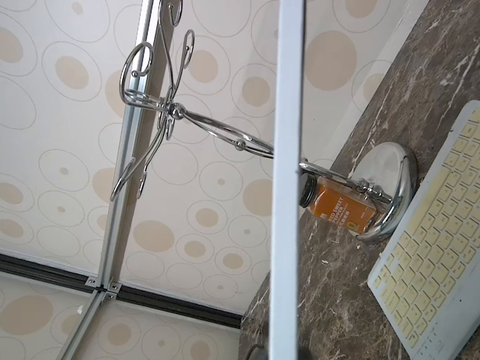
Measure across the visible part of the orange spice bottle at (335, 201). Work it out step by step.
Actual size ≈ 4.7 cm
Edge pixels: (328, 220), (342, 185)
Apparent size = √((342 − 328)² + (220 − 185)²) = 38 px
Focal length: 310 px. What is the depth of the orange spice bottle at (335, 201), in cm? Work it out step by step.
Depth = focal length × actual size ÷ apparent size = 310 × 4.7 ÷ 38 = 38.3 cm
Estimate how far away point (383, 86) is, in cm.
56.5
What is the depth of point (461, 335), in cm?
26.8
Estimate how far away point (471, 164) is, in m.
0.317
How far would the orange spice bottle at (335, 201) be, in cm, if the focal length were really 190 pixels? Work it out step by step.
Depth = focal length × actual size ÷ apparent size = 190 × 4.7 ÷ 38 = 23.5 cm
